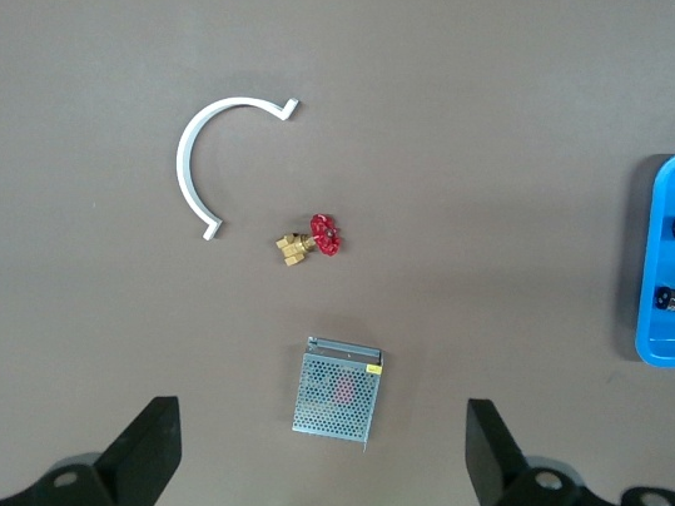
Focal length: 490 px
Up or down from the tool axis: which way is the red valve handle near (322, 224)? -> Up.
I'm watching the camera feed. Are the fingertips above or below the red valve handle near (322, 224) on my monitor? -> Below.
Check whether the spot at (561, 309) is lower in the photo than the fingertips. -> No.
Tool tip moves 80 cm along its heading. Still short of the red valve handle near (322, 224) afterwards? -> No.
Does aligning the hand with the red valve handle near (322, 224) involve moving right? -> No.
